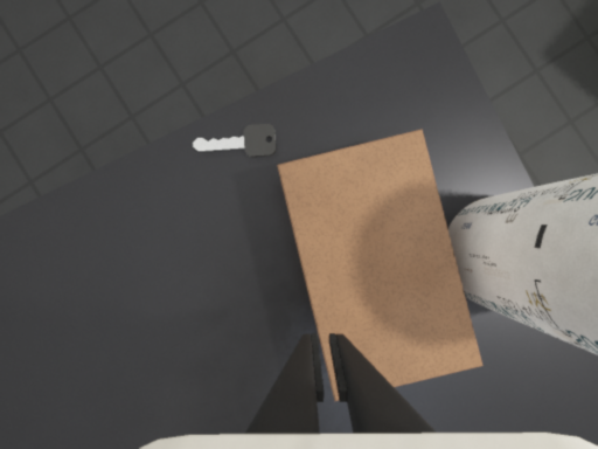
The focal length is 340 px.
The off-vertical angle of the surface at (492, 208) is 1 deg.
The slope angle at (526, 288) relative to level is 90 deg.
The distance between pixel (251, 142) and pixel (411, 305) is 12.7 cm.
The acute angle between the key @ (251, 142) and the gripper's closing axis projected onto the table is 4 deg.
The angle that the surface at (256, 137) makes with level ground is 0 deg.
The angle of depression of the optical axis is 88 deg.
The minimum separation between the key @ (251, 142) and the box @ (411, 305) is 1.4 cm.
